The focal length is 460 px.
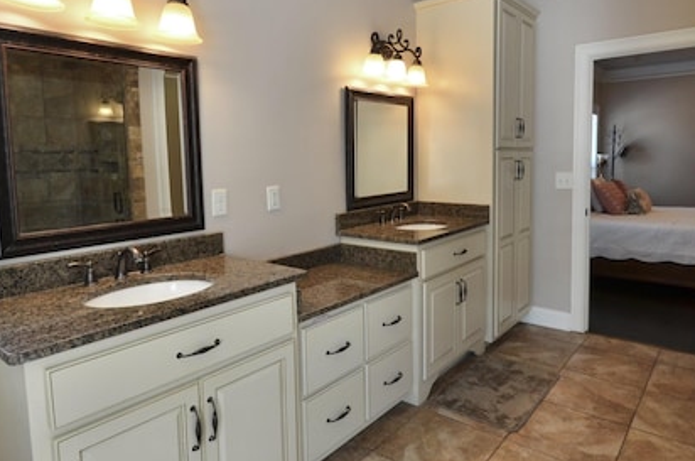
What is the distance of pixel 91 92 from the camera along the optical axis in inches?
63.3

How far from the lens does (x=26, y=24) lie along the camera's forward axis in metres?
1.42

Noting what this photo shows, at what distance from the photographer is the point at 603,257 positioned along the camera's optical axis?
4.40 m

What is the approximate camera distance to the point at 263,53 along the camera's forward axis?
84.0 inches

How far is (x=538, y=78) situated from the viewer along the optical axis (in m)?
3.37

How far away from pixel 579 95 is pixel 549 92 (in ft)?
0.69

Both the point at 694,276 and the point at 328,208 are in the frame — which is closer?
the point at 328,208

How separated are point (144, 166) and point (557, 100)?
287 cm

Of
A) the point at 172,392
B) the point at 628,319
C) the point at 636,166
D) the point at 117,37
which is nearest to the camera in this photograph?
the point at 172,392

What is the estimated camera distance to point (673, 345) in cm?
321

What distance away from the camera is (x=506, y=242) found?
10.5 ft

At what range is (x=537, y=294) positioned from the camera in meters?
3.64

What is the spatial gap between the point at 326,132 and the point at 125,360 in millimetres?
1629

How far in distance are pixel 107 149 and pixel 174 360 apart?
841 mm

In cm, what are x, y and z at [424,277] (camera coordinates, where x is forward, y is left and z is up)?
(242, -39, -23)

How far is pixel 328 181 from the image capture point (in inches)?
102

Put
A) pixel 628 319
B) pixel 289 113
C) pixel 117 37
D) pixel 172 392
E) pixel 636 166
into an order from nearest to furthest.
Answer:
pixel 172 392
pixel 117 37
pixel 289 113
pixel 628 319
pixel 636 166

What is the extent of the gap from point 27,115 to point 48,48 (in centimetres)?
23

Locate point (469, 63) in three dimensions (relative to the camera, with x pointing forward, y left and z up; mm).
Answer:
(2919, -794, 1096)

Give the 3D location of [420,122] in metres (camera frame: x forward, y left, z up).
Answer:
(3.21, -0.52, 0.78)

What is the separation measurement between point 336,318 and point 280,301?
0.37 m

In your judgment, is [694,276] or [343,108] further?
[694,276]

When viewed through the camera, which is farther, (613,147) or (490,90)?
(613,147)
